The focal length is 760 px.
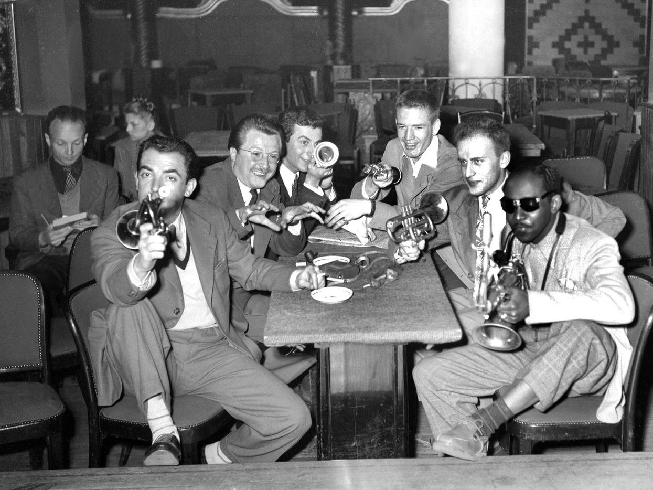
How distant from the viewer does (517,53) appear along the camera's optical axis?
15392 millimetres

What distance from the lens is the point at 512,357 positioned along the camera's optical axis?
9.69 feet

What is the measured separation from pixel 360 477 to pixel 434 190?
1944 millimetres

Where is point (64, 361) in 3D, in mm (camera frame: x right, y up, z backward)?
(-1210, -536, -3516)

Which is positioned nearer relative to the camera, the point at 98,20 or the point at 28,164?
the point at 28,164

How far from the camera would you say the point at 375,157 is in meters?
8.07

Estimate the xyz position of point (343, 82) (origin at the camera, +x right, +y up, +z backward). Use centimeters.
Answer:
(30, 283, -1325)

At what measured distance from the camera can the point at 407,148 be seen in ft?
13.5

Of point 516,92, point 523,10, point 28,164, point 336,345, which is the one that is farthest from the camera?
point 523,10

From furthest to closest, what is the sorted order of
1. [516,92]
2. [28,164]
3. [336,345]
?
[516,92] → [28,164] → [336,345]

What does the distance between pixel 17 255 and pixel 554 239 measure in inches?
119

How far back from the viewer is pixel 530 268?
3.03m

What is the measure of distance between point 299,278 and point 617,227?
1.38m

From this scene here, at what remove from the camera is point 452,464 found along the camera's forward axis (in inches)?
90.3

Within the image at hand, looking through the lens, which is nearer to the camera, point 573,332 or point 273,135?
point 573,332

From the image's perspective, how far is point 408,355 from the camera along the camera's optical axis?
3398 millimetres

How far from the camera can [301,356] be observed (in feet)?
11.7

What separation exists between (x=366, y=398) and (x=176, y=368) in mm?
768

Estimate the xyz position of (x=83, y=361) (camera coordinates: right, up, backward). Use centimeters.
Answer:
(-92, -44, -289)

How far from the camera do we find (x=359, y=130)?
1156cm

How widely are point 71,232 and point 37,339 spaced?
3.82 feet

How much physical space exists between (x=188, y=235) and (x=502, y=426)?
1558 mm

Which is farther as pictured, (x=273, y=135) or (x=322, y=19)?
(x=322, y=19)
